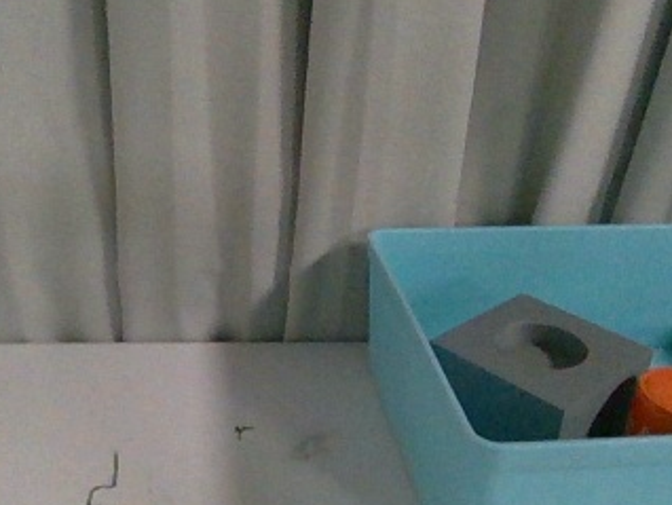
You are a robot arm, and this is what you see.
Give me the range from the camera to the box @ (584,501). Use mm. ~395 mm
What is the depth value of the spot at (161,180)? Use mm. ~546 mm
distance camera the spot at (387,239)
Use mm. ~577 mm
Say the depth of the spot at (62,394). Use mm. ~549 mm
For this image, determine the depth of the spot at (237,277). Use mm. ~598 mm
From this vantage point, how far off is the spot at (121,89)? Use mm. ~512 mm
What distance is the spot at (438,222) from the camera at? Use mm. ~596 mm
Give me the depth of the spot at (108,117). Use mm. ~532 mm
